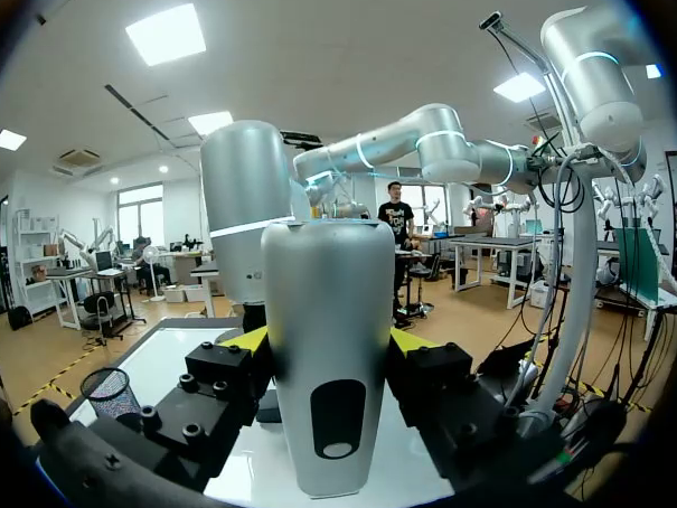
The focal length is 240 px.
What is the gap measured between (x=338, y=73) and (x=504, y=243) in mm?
2622

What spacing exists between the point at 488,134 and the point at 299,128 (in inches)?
139.53

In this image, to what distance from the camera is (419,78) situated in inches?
79.26

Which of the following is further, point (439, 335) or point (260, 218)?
point (439, 335)

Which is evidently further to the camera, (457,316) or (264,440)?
(457,316)

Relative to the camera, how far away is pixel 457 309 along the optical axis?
250.6 cm

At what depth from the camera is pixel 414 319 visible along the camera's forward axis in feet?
7.93

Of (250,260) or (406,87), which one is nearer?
(250,260)

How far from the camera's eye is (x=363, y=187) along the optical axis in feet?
17.20

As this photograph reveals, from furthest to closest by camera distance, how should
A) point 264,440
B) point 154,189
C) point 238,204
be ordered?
point 154,189 > point 264,440 > point 238,204

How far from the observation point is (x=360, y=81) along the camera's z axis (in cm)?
212.2

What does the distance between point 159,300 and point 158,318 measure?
42.11 inches

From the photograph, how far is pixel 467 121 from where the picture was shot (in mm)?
3028

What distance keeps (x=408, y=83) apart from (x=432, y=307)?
8.784ft

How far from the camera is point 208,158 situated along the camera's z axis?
0.20 meters

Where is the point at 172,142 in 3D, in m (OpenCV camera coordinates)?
(-2.651, -1.765, 2.796)

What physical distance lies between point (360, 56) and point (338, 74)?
1.240 feet

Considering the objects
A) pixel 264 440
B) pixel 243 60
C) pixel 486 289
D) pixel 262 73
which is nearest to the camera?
pixel 264 440

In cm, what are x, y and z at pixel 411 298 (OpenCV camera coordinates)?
(98.2, 60.1, 306.2)

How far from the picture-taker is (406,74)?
1.95 metres

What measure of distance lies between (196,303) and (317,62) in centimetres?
363.7

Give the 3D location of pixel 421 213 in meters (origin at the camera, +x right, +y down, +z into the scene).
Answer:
(2.017, -0.981, 5.455)

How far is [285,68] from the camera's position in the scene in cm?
176.6
